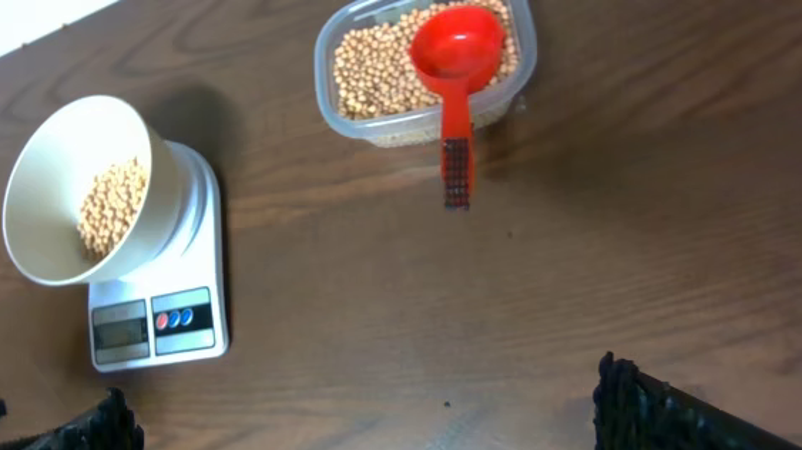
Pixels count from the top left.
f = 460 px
width across the bowl at (93,135) = 16.5 cm
lens-to-scoop at (457,43) distance = 34.4 cm
camera range to the scale = 43.0 cm
